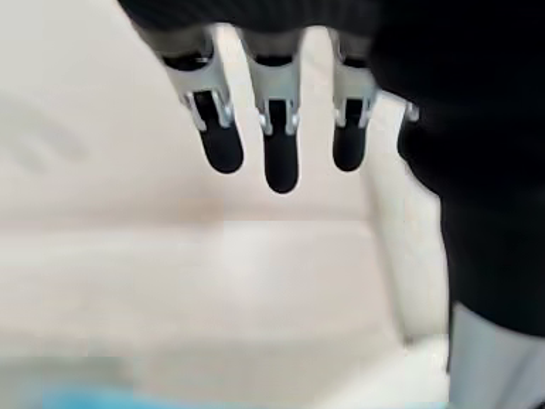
Depth reading at the surface at (x=465, y=220)? Tell me briefly.
Answer:
From the lens, the surface at (x=465, y=220) is about 65 millimetres away.
Depth reading at the surface at (x=486, y=353)? Tell me briefly.
Answer:
From the lens, the surface at (x=486, y=353) is about 73 millimetres away.
Depth reading at the surface at (x=337, y=297)? Tell me briefly.
Answer:
From the lens, the surface at (x=337, y=297) is about 445 millimetres away.
Depth reading at the surface at (x=205, y=44)? Tell me briefly.
Answer:
From the lens, the surface at (x=205, y=44) is about 136 millimetres away.
Depth reading at the surface at (x=242, y=324)? Tell me briefly.
Answer:
From the lens, the surface at (x=242, y=324) is about 336 millimetres away.
